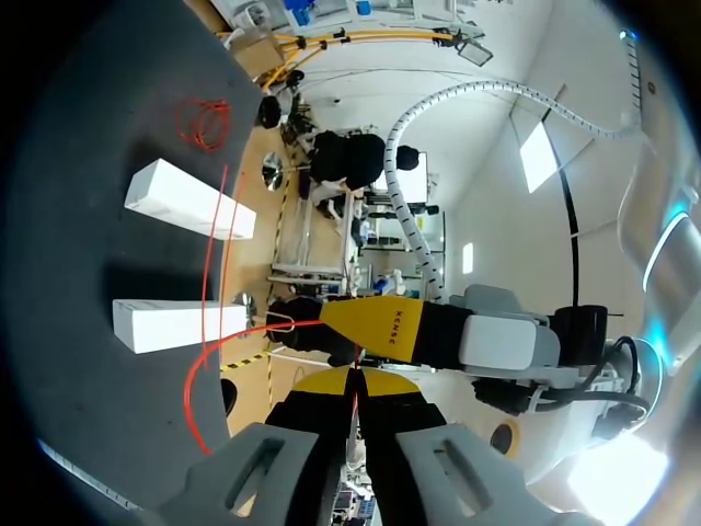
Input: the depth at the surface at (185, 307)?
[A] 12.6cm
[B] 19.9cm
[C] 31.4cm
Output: C
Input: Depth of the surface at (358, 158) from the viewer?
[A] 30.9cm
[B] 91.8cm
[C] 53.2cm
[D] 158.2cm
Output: D
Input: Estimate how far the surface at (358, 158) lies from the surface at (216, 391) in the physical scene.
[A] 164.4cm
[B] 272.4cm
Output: A
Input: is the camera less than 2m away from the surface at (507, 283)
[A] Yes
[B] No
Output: B
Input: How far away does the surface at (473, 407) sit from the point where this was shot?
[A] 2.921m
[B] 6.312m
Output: A
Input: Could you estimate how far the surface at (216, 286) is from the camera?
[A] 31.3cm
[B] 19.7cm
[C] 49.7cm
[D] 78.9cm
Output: C
